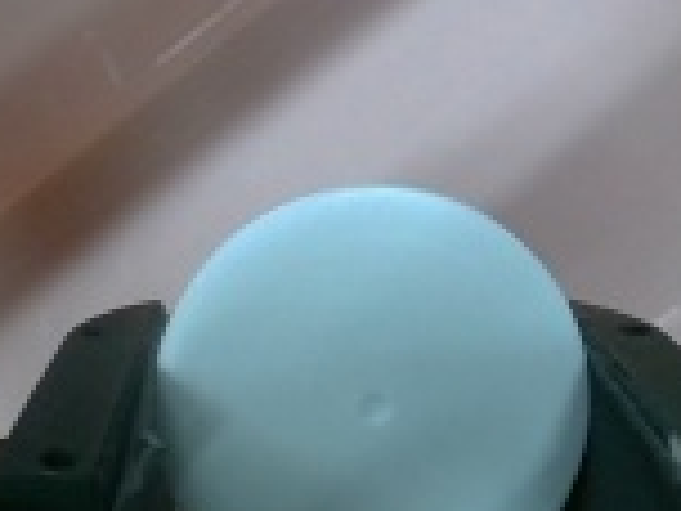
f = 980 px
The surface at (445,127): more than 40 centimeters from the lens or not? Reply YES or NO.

NO

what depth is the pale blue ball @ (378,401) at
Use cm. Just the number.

9.0

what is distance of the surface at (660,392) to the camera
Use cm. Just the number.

8.5

